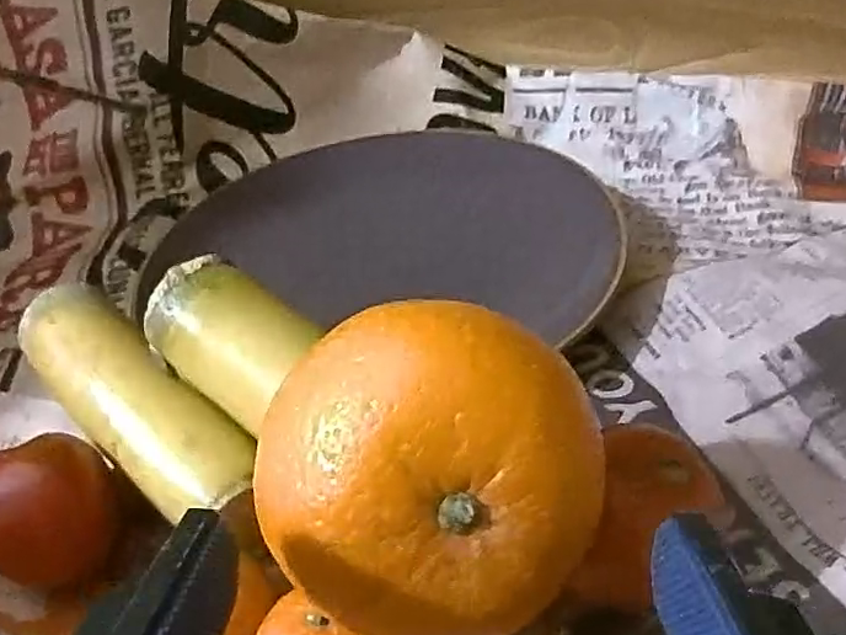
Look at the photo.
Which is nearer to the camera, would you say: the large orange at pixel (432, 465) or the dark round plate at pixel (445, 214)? the large orange
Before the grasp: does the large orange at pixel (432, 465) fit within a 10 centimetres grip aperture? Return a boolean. true
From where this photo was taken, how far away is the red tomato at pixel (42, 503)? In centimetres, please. 17.9 centimetres
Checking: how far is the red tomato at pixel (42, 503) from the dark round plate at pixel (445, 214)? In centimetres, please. 21.3 centimetres
